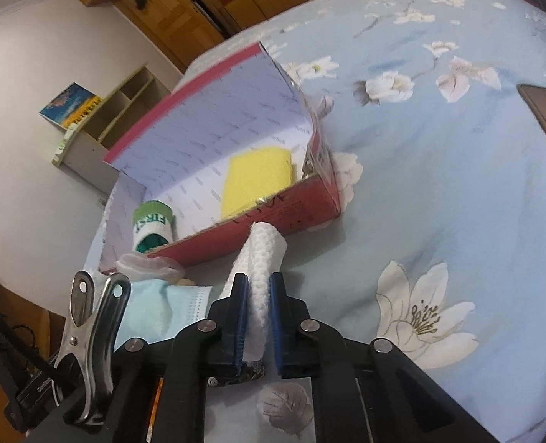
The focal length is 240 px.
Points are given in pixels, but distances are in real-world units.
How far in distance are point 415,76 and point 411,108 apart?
0.061m

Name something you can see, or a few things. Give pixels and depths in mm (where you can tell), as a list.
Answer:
- white knitted cloth roll (263, 264): 129 mm
- dark phone (544, 112)
- red box (282, 212): 156 mm
- yellow sponge (255, 176): 193 mm

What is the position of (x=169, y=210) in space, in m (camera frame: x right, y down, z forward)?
(-0.118, -0.012, 0.249)

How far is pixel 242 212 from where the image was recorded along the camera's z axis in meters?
0.149

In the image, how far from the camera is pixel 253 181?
193 mm

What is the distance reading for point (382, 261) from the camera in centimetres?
13.4

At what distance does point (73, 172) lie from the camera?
1139 mm

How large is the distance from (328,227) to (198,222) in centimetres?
13.8

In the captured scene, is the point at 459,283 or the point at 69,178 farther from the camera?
the point at 69,178

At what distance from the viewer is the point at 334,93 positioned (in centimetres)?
22.1

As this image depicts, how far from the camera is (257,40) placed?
1.968 ft

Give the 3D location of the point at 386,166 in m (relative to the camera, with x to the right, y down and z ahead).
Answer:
(0.087, -0.041, 0.162)

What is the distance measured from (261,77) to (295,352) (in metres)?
0.249

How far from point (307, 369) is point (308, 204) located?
0.107 meters

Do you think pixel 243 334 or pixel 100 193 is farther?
pixel 100 193

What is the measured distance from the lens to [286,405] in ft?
0.401

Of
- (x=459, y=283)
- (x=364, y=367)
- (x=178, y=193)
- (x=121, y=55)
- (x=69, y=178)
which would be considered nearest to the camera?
(x=364, y=367)

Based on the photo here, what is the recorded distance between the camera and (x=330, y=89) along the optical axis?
0.230 metres
